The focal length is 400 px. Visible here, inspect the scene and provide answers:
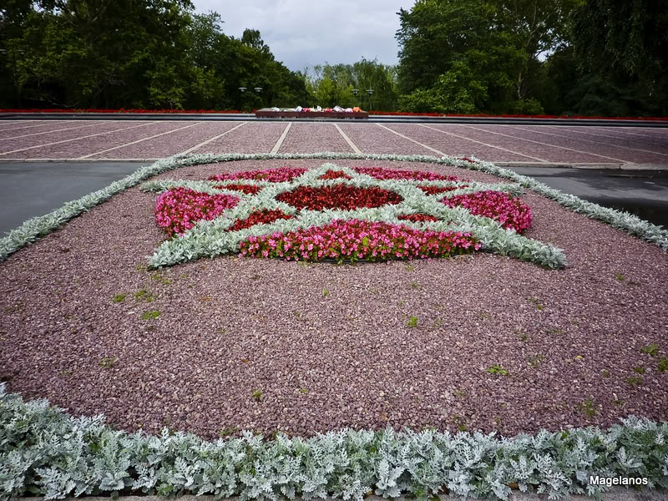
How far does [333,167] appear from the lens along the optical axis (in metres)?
8.02

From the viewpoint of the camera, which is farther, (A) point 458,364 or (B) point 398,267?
(B) point 398,267

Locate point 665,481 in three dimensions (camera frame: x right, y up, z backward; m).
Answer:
(1.51, -1.05, -1.83)

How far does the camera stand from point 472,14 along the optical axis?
3334 centimetres

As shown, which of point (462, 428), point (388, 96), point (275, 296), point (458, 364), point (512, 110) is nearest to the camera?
point (462, 428)

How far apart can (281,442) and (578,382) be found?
6.13 ft

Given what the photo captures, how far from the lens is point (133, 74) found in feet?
97.7

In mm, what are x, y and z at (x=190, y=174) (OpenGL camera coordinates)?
(-2915, 1538, -8164)

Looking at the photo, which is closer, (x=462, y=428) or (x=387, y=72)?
(x=462, y=428)

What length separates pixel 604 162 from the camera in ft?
34.3

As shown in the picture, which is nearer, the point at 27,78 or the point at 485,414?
the point at 485,414

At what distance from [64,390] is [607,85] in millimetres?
43847

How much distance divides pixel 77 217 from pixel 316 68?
2589 inches

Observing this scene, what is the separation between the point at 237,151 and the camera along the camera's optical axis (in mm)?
11117

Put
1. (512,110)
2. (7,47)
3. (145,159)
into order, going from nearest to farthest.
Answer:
(145,159) → (7,47) → (512,110)

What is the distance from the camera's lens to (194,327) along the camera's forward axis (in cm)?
301

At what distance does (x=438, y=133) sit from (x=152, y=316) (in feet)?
52.7

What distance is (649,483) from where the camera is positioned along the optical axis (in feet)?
5.95

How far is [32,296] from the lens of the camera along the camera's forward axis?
3.47 meters

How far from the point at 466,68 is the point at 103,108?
2891cm

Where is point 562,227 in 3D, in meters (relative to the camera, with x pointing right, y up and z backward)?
(3.10, 0.31, -5.45)

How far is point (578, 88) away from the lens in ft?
125

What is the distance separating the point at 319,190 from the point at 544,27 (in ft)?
140
